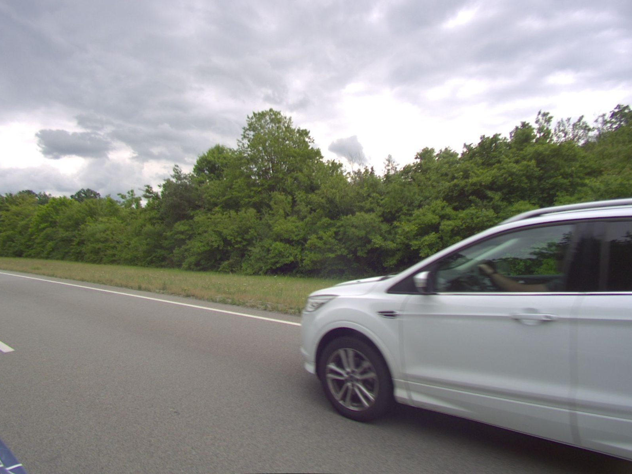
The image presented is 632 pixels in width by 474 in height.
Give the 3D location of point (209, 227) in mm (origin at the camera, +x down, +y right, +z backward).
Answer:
(-653, -7309, -26701)

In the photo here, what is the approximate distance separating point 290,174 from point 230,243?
6.66 meters

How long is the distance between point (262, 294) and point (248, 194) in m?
17.0

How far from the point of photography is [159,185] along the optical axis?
32135 mm

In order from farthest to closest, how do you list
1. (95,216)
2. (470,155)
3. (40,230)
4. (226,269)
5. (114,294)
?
(40,230) > (95,216) > (226,269) > (470,155) > (114,294)

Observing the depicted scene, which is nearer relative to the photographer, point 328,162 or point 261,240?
point 261,240

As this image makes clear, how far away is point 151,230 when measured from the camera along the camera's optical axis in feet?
103

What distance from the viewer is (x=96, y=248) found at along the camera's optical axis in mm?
38155

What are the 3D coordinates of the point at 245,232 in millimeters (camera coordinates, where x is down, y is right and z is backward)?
(-268, -4655, -25773)

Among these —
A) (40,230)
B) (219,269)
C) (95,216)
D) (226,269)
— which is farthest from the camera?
(40,230)

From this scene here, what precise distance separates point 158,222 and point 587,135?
31992 millimetres

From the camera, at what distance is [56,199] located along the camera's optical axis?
55.2 metres

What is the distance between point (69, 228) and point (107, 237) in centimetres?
1312

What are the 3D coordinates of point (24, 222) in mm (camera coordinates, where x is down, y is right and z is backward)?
(-2230, -45212, -58790)

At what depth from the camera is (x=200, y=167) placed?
36028mm

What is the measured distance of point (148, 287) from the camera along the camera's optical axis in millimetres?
12129

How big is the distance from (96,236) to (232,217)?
19.2m

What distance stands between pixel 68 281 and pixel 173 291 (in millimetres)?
7005

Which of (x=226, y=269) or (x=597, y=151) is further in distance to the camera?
(x=226, y=269)

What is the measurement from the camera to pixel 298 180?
28.4 metres

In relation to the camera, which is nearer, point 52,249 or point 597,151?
point 597,151

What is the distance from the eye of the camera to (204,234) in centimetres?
2864

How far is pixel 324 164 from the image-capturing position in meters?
30.3
